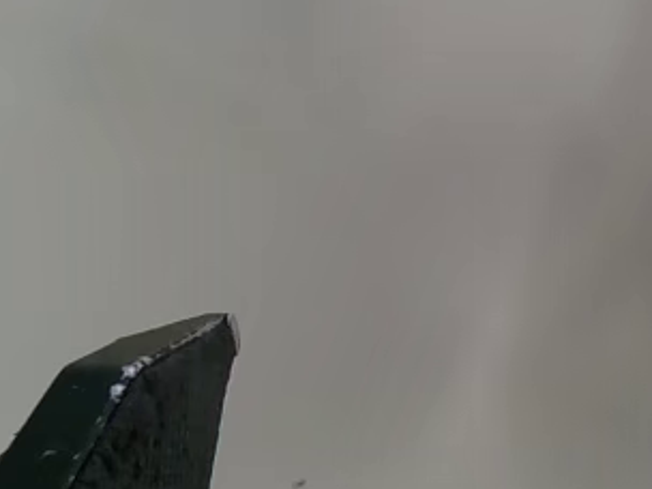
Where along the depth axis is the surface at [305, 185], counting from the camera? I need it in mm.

141

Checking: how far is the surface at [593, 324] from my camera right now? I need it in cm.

13.1

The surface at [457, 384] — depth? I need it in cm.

13.1

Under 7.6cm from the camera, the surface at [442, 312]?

no

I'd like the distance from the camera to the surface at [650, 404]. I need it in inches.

5.0

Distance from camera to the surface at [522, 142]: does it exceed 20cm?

no

